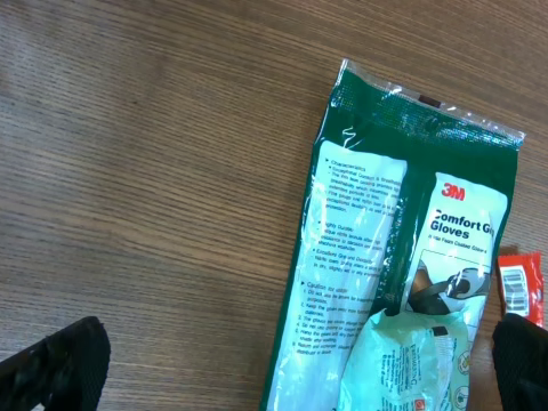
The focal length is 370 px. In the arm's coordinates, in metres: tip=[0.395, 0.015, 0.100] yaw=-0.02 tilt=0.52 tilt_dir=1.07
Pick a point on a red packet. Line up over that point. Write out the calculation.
Red packet: pixel (521, 274)
Where the gripper would land: (249, 268)
Offset right in the picture ≈ 0.182 m
Offset up in the picture ≈ -0.009 m
Picture right, in the arm's axes = (cos(yaw), sin(yaw)) = (cos(-0.02), sin(-0.02)) = (1.000, -0.020)
Picture up, in the arm's axes = (-sin(yaw), cos(yaw)) = (0.020, 1.000)
Move = offset right × picture right + offset up × picture up = 0.182 × (1.000, -0.020) + (-0.009) × (0.020, 1.000) = (0.182, -0.013) m
New position = tip + move = (0.395, 0.015) + (0.182, -0.013) = (0.577, 0.002) m
Length of the move = √(0.182² + (-0.013)²) = 0.182 m
Lined up to begin with (within 0.02 m)? 0.182 ≥ 0.02, so no
